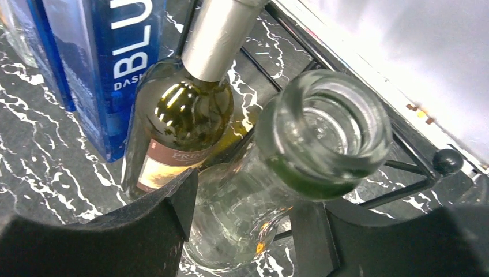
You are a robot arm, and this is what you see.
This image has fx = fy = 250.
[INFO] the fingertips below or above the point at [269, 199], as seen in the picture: above
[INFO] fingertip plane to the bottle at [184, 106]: 0.041 m
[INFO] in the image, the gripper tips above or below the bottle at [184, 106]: below
